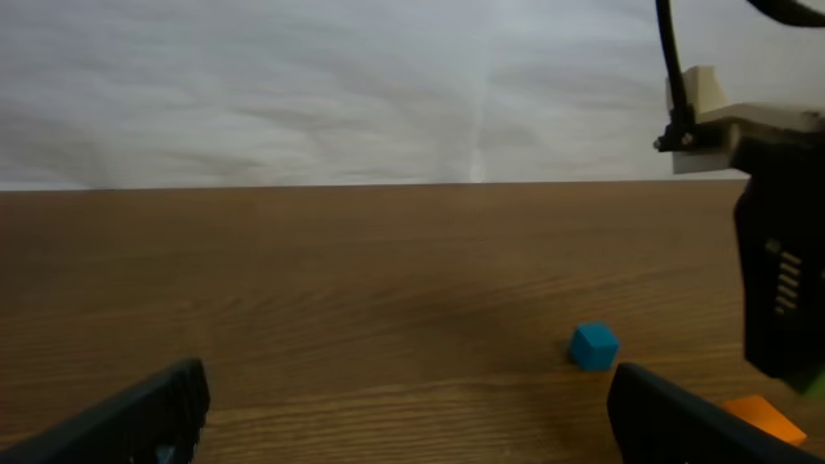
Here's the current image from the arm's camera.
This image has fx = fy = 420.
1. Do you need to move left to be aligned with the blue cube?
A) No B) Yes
A
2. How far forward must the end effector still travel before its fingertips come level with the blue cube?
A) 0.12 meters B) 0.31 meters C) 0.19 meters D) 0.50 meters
C
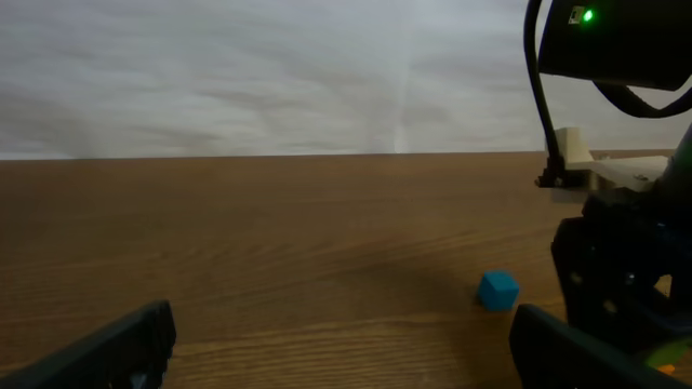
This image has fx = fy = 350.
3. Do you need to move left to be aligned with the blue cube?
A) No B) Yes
A
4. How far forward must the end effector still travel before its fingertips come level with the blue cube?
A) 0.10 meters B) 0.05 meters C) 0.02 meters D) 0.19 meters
D
